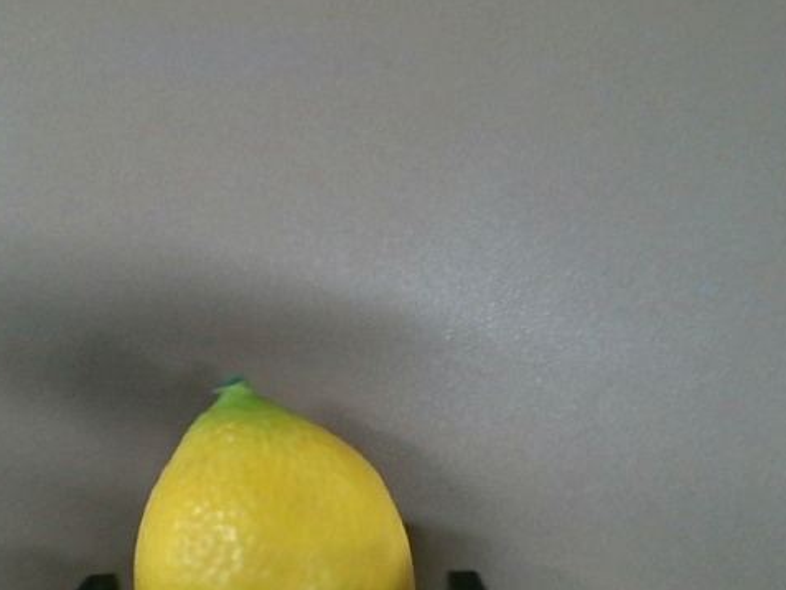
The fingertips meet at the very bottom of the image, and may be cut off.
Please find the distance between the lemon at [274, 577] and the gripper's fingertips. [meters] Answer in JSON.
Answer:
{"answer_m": 0.048}
